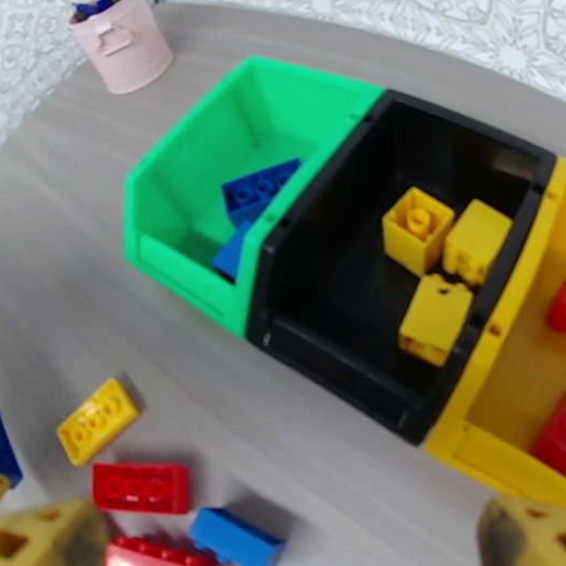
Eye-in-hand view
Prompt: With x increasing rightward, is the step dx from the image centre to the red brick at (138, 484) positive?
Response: No.

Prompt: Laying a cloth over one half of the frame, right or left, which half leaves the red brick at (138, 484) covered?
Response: Left.

